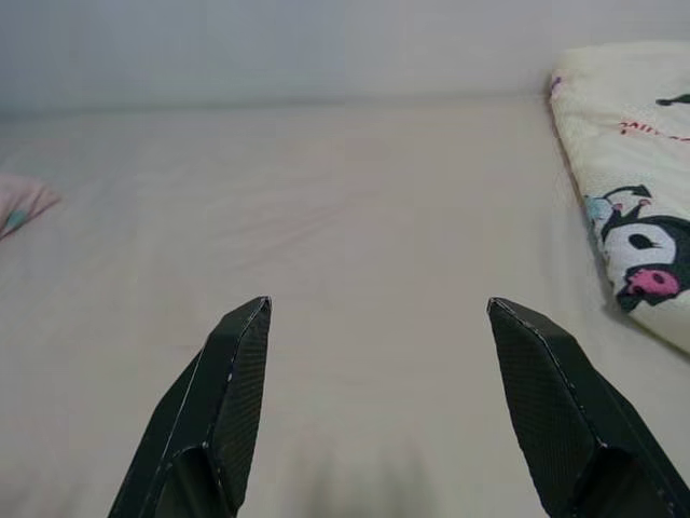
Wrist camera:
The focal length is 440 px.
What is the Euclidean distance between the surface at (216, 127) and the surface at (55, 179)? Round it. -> 31 centimeters
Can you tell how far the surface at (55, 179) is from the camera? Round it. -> 81 centimeters
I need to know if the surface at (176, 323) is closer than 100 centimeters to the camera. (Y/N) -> Y
